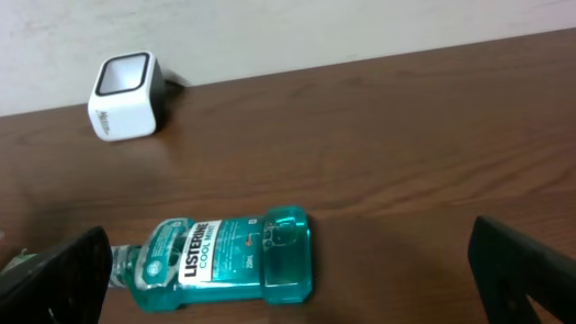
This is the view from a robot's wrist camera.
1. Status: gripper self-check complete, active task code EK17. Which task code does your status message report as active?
EK17
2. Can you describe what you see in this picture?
A teal Listerine bottle lies on its side between my dark gripper fingers, with a small white and black cube-shaped device farther back near a pale wall.
3. How wide does the hand have to open to take the white cube-shaped scanner at (123, 97)?
10.4 centimeters
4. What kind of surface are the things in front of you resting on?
A brown wooden surface
